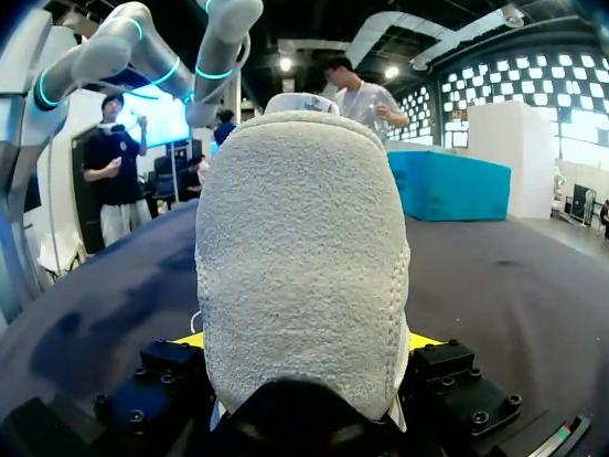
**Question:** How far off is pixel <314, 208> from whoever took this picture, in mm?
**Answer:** 63 mm

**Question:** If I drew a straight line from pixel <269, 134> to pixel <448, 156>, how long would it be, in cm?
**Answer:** 44.0 cm

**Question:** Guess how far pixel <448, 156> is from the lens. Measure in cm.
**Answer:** 37.6 cm

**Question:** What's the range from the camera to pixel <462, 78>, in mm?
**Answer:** 3849 mm

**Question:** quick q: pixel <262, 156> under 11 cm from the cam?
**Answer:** yes

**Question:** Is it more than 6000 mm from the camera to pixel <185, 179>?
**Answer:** no

